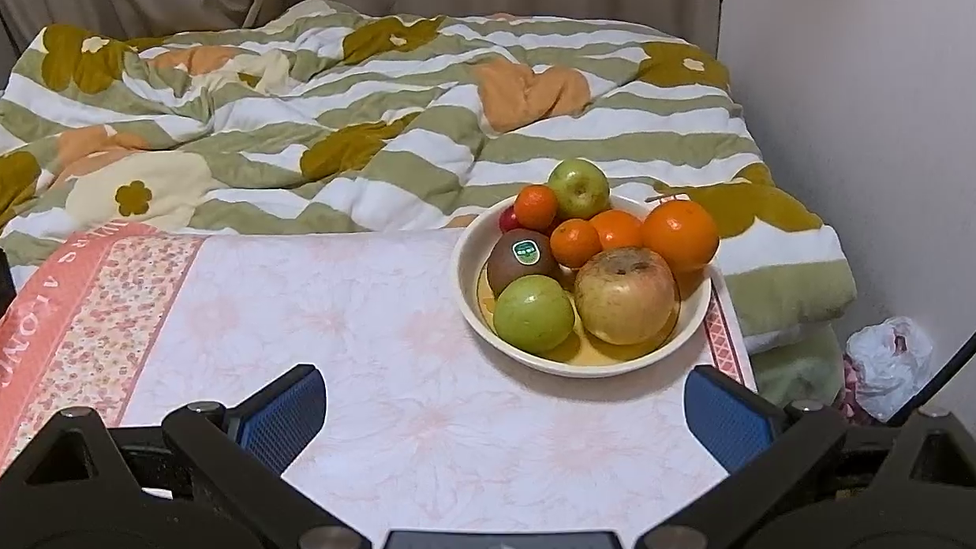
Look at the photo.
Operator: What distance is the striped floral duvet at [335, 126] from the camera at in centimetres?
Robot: That's 104 cm.
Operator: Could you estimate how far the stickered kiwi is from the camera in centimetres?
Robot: About 44 cm.
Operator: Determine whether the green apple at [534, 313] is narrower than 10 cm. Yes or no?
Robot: yes
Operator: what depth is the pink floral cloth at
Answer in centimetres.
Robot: Roughly 44 cm from the viewpoint.
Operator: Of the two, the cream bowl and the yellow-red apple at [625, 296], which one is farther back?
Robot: The cream bowl, it's more distant.
